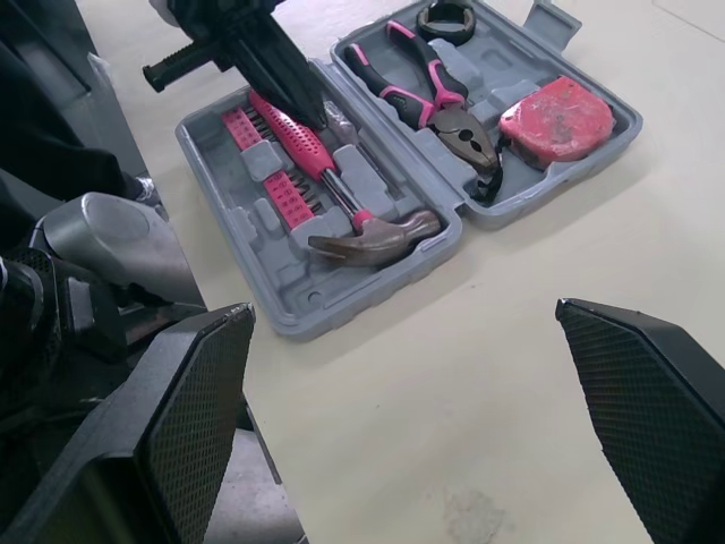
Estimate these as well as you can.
Less than 50 centimetres from the camera: is that where the spot at pixel column 384, row 423 is?
a: No b: Yes
-> b
Less than 22 centimetres from the camera: is that where the spot at pixel column 509, row 90 is?
a: Yes b: No
-> b
Less than 30 centimetres from the camera: is that where the spot at pixel column 431, row 254 is?
a: No b: Yes
-> b
Less than 86 centimetres from the camera: is that where the spot at pixel column 161, row 308 is?
a: No b: Yes
-> b
Less than 60 centimetres from the camera: is that where the spot at pixel column 639, row 184 is?
a: No b: Yes
-> b
Less than 16 centimetres from the camera: is that where the spot at pixel column 588, row 398 is?
a: No b: Yes
-> b
How far away does the spot at pixel column 286, row 153 sit from the point where this was shot?
a: 53 centimetres b: 10 centimetres c: 30 centimetres d: 17 centimetres
-> c
